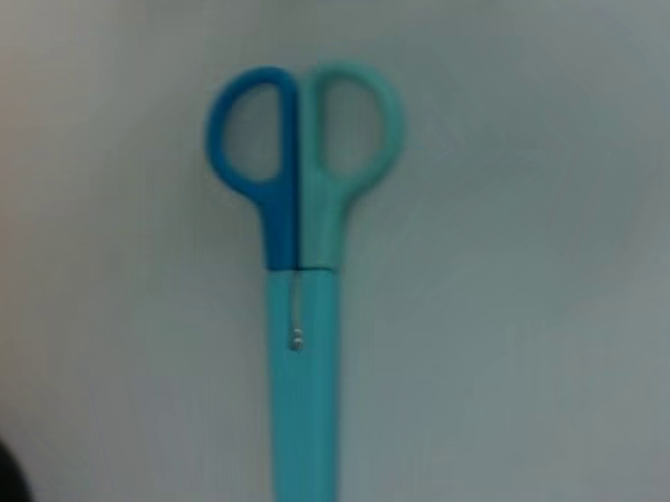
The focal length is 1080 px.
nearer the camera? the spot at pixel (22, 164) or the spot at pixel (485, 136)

the spot at pixel (485, 136)

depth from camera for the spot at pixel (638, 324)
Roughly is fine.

25 cm

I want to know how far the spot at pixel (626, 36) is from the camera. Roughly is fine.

26 cm

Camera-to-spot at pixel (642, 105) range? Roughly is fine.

25 cm

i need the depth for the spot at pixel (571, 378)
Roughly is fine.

25 cm

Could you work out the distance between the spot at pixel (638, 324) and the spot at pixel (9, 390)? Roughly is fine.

18 cm

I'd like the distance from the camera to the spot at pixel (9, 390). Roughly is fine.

31 cm

